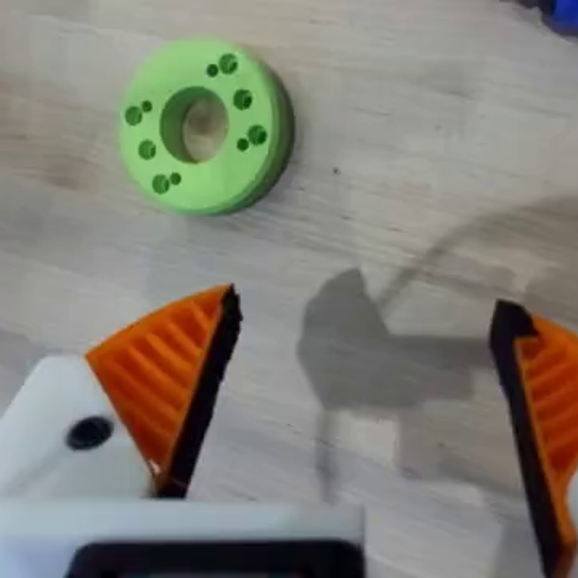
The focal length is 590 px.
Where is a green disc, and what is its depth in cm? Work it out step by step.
Location: (196, 71)
Edge pixels: (121, 126), (293, 126)
Span in the image = 293 - 121 = 172 px
Actual span ≈ 8.9 cm
Depth = focal length · actual span / span in the image = 590 · 8.9 / 172 = 30.5 cm
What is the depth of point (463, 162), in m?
0.281
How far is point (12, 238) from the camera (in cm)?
34.5
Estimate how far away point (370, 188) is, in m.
0.292
